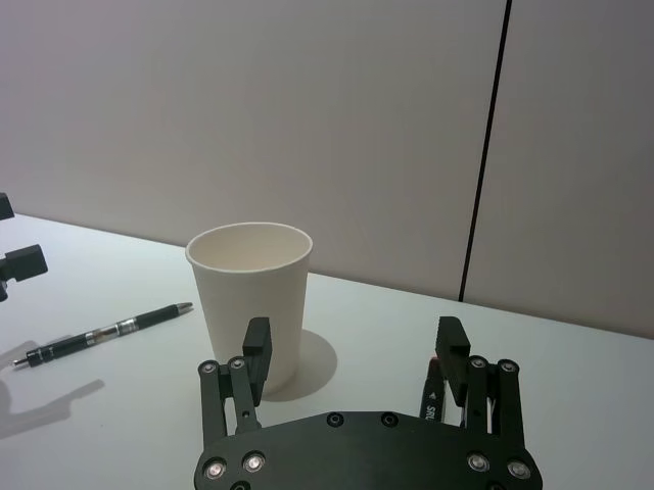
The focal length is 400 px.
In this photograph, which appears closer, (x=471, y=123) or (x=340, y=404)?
(x=340, y=404)

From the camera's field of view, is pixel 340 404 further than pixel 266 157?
No

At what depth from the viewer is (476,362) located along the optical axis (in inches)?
5.84

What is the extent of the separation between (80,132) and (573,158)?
23.46 inches

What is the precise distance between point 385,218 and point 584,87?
0.209m

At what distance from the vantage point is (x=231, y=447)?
4.33 inches

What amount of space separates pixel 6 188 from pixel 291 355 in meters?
0.633

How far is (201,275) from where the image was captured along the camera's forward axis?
261mm

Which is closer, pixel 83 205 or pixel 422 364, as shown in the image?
pixel 422 364

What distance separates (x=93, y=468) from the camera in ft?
0.804

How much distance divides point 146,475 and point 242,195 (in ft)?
1.049

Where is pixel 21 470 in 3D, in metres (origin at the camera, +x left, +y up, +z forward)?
(0.187, -0.138, 0.244)

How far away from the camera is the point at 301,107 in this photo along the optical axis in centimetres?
41.9

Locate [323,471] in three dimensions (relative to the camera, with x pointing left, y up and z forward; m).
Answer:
(0.001, -0.059, 0.103)

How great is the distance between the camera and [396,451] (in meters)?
0.107

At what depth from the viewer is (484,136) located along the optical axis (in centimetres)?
36.7

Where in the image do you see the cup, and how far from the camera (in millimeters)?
[250, 307], 262 millimeters

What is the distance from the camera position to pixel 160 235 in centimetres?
56.8
